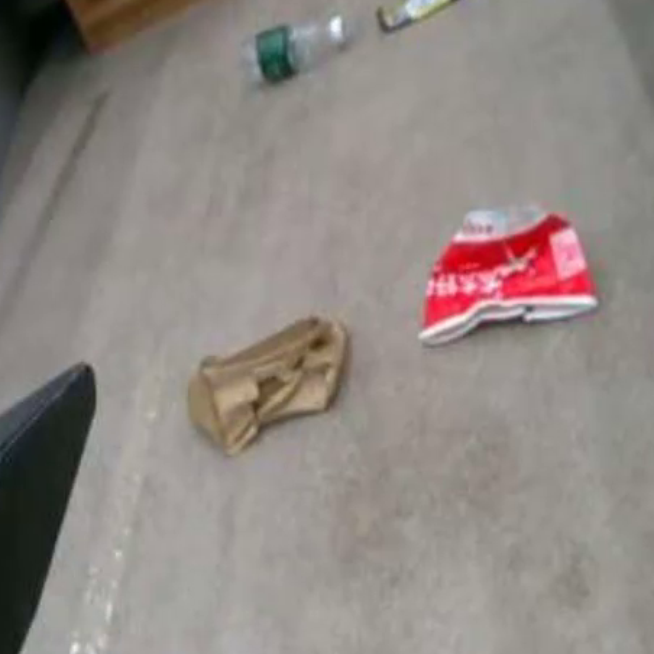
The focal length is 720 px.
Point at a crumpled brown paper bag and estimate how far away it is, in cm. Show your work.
Position in the image: (268, 384)
Opposite edges: (191, 420), (349, 342)
Size in pixels = √((349 − 191)² + (420 − 342)²) = 176 px
Real size ≈ 18.0 cm
Depth = focal length × real size / size in pixels = 720 × 18.0 / 176 = 73.6 cm
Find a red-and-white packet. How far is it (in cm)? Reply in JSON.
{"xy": [505, 274], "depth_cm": 69.4}
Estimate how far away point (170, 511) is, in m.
0.72
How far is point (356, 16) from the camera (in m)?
1.24
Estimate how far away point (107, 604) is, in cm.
68.1
